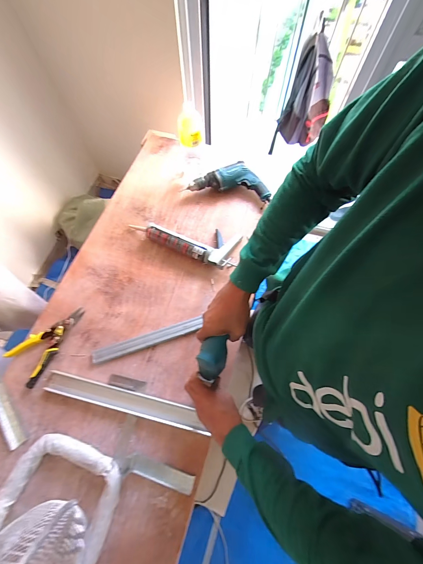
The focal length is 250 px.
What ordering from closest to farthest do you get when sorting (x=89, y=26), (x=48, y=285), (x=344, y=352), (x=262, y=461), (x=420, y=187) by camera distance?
(x=420, y=187) < (x=344, y=352) < (x=262, y=461) < (x=89, y=26) < (x=48, y=285)

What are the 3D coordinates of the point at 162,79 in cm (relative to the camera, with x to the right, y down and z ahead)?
(-23.3, -96.2, 121.0)

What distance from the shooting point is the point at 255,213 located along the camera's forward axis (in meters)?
0.91

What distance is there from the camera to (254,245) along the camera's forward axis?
0.45m

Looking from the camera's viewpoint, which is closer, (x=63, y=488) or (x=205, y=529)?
(x=63, y=488)

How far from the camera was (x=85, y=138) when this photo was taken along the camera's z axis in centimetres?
155.4

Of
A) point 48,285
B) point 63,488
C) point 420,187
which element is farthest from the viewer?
point 48,285

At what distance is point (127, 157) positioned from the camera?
67.12 inches

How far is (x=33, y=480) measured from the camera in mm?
605

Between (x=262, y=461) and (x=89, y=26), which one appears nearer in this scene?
(x=262, y=461)

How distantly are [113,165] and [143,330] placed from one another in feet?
4.75

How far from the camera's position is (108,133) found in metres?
1.53

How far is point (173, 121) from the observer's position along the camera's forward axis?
150.4cm

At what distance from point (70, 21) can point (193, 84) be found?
0.51 m

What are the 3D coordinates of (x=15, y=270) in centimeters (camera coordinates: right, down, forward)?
(-107.3, -6.2, 139.5)

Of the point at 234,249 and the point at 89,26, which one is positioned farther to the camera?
the point at 89,26

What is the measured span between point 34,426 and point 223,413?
51.7cm

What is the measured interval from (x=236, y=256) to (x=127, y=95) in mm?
1136

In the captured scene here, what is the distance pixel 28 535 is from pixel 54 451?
299mm

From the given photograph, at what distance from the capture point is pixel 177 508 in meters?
0.59

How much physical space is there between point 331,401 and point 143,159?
40.80 inches

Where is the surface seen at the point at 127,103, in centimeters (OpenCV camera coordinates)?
(-45.2, -95.4, 136.1)

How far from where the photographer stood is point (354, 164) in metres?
0.29
